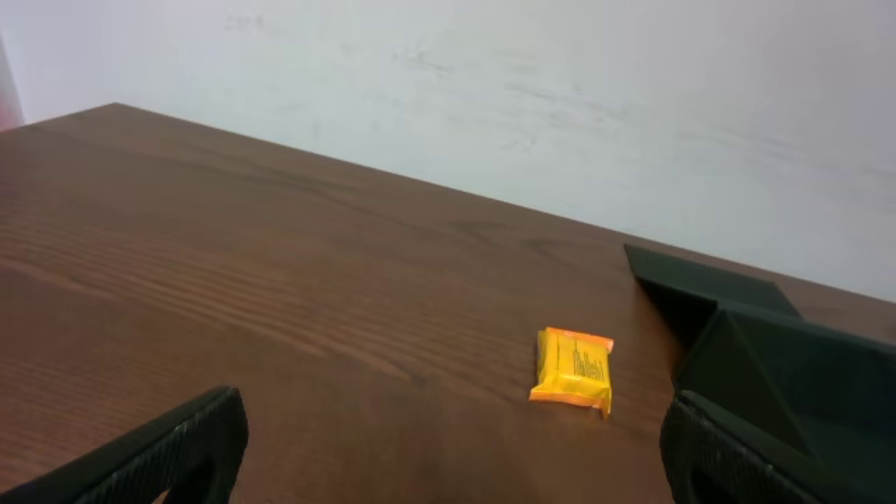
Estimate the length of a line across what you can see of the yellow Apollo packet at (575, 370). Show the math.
Real span: about 5.2 cm
Endpoints: (538, 364), (610, 376)
Span in the image = sqrt((610 - 538)^2 + (376 - 364)^2) = 73 px
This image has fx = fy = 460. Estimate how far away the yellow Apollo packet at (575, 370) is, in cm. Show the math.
Depth = focal length * real span / span in the image = 460 * 5.2 / 73 = 32.8 cm
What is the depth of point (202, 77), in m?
0.629
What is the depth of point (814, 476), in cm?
6.0
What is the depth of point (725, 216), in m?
0.608
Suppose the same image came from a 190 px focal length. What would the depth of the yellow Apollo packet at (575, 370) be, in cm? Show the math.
Depth = focal length * real span / span in the image = 190 * 5.2 / 73 = 13.5 cm
